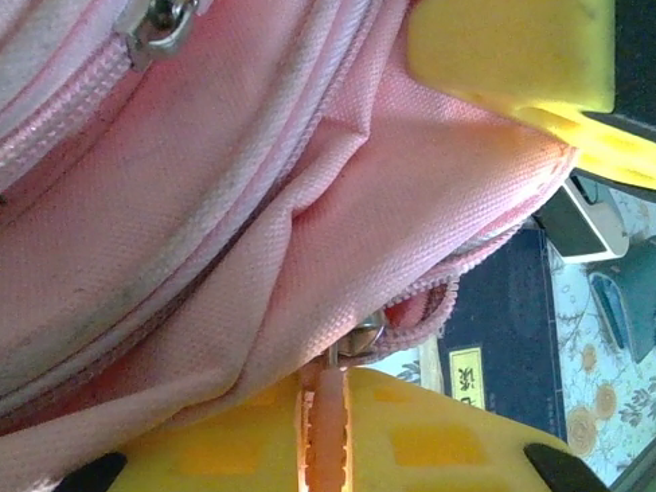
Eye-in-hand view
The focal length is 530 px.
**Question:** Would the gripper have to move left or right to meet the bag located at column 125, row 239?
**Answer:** left

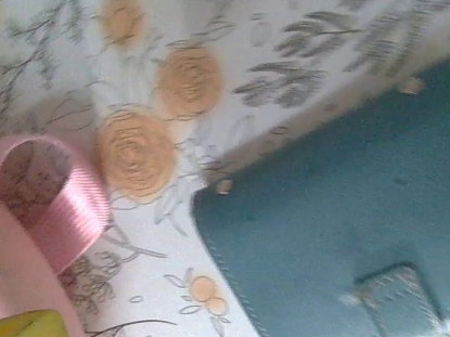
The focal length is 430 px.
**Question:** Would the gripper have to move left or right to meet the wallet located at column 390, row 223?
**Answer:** right

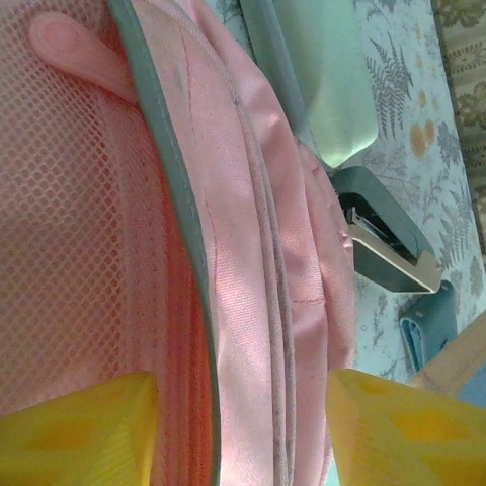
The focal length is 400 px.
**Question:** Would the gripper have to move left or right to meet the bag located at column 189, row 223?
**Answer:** left

